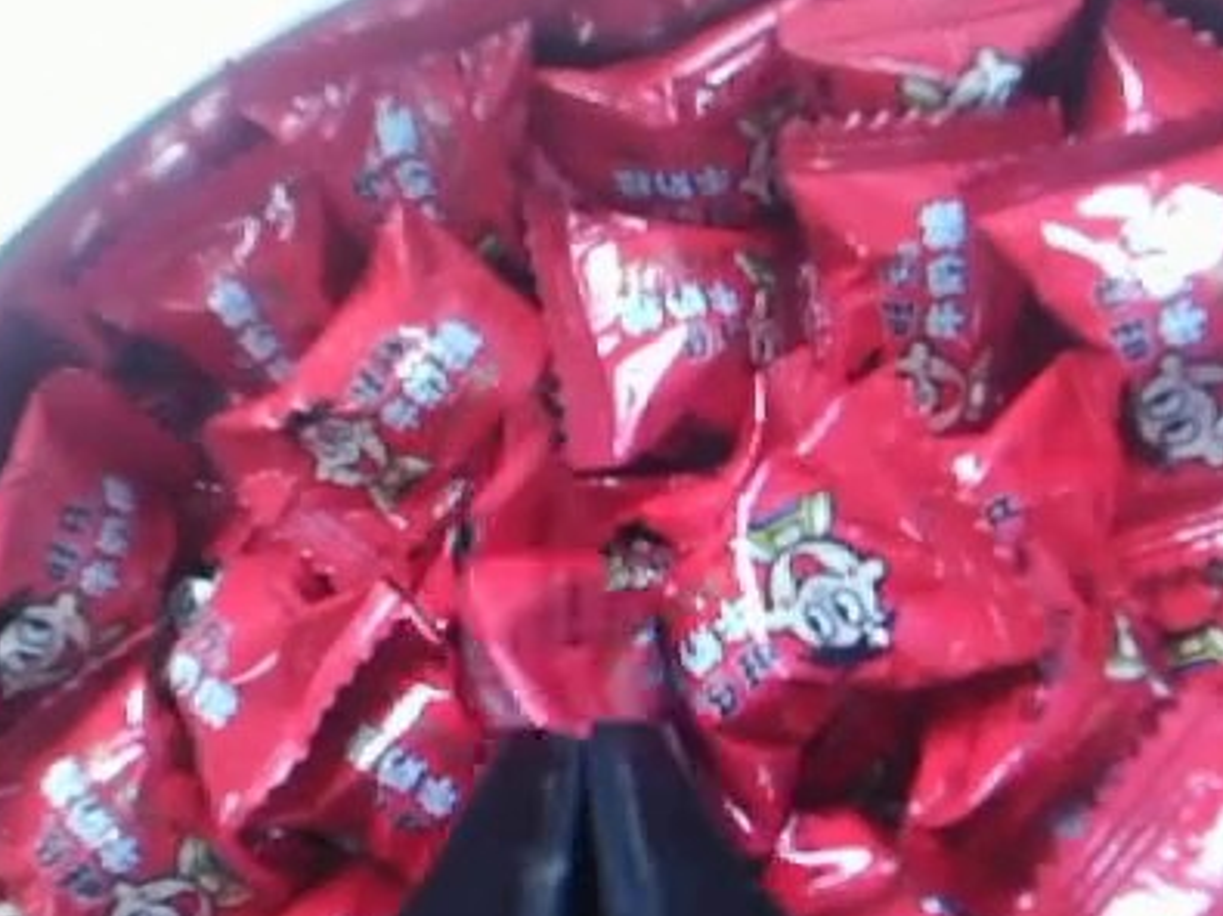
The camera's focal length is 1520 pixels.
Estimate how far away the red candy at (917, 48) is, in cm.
15.0
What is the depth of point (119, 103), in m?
0.16
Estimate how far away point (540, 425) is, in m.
0.16
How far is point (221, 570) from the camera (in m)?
0.17
